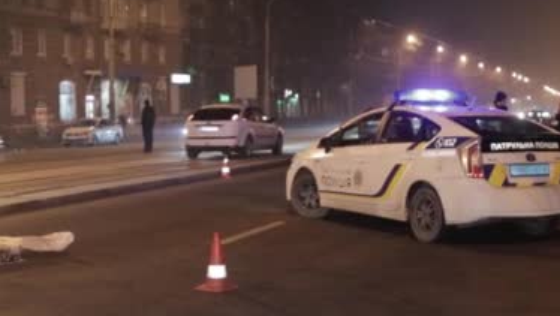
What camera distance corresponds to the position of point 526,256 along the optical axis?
34.5ft

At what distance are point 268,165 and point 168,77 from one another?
4973 centimetres

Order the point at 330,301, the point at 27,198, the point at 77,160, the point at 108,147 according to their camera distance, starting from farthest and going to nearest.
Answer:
the point at 108,147 → the point at 77,160 → the point at 27,198 → the point at 330,301

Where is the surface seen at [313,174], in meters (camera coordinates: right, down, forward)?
(0.47, 0.23, 13.36)

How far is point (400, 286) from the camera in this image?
8.75 metres

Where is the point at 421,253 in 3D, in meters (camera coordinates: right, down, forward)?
(1.58, 1.07, 10.65)

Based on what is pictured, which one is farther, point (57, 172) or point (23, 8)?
point (23, 8)

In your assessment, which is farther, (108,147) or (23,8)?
(23,8)

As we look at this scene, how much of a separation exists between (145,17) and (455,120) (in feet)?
201

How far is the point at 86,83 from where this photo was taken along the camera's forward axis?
2527 inches

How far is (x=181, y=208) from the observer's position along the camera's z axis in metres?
15.2

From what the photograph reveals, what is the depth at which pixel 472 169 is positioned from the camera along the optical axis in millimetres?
10685

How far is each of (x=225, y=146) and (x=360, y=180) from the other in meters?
16.0

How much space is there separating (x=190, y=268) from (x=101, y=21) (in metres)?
58.0

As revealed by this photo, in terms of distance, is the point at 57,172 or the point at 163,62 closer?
the point at 57,172

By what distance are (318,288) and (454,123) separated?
131 inches

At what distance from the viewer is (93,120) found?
44.6 m

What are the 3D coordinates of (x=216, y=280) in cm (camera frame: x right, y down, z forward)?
(-57, 110, 843)

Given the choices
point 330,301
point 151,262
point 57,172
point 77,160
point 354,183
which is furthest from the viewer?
point 77,160

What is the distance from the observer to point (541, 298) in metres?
8.27

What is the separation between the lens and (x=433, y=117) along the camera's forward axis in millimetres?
11308

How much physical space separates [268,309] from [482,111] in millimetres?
5090

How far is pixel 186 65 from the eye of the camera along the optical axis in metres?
77.6
